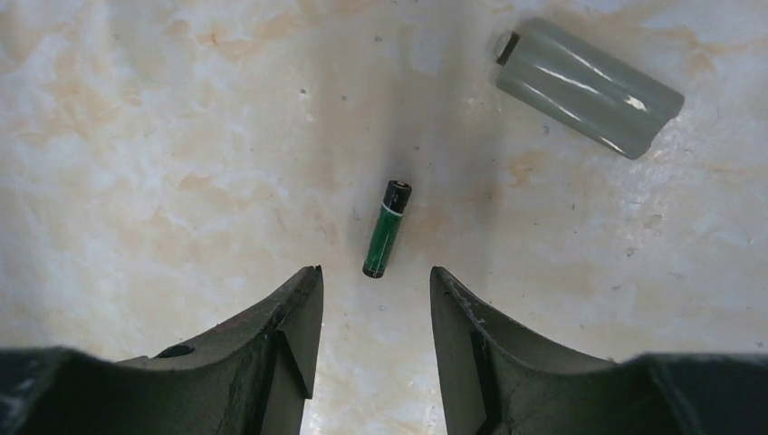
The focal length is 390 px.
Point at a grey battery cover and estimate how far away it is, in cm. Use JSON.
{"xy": [561, 76], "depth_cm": 12.9}
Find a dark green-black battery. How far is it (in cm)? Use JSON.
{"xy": [398, 189], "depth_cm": 15.7}
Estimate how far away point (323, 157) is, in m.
0.169
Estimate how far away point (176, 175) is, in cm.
19.7
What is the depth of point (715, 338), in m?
0.143
